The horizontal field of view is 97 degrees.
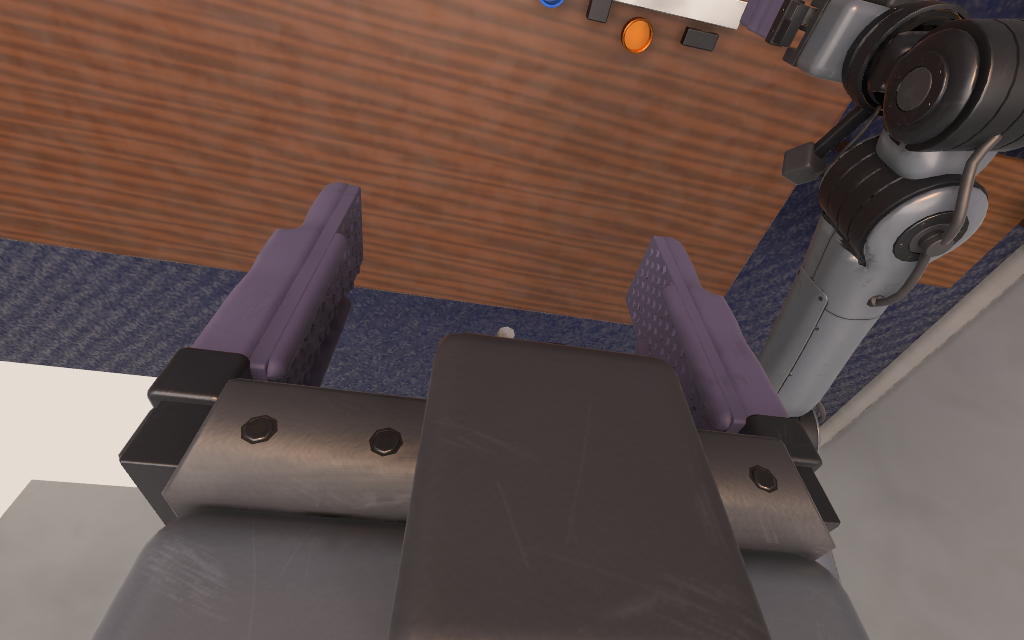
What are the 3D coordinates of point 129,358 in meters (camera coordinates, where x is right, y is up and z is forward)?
(-1.833, -0.185, 2.193)

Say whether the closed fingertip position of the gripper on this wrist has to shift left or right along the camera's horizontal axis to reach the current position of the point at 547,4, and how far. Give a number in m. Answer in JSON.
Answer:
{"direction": "right", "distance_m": 0.050}

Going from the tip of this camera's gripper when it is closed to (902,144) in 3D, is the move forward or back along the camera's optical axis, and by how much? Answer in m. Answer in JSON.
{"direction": "forward", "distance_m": 0.136}

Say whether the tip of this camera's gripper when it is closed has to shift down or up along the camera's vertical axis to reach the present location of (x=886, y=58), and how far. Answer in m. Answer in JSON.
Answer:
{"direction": "up", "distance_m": 0.146}

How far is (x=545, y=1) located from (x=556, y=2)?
16mm

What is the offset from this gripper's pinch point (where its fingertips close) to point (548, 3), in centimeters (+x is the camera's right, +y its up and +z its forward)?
(5.2, 40.6, 46.7)

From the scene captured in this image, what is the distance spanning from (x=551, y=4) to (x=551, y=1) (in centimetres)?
2.4

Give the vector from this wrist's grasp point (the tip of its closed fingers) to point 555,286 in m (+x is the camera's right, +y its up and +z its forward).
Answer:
(0.096, 0.047, 0.826)

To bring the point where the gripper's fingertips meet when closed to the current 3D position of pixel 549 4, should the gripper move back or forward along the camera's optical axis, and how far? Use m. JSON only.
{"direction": "forward", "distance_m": 0.462}

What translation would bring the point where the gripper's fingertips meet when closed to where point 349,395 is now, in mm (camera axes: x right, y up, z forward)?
(-23, -37, -84)

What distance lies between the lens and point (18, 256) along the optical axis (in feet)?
5.888

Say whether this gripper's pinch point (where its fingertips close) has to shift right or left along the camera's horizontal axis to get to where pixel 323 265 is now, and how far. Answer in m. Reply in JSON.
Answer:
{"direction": "left", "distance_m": 0.043}

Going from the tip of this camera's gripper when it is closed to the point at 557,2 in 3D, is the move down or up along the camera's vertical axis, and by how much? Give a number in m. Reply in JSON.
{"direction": "up", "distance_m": 0.404}

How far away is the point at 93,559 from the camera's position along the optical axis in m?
2.700

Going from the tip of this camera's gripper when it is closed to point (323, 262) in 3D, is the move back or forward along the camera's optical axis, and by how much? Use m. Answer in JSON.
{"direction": "back", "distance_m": 0.045}

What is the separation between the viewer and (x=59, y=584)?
2586mm

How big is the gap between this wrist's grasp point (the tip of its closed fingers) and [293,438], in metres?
0.104

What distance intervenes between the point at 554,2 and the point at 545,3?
0.072 feet

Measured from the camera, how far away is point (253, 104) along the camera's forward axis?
2.387ft

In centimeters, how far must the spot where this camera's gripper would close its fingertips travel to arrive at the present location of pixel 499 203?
71.9
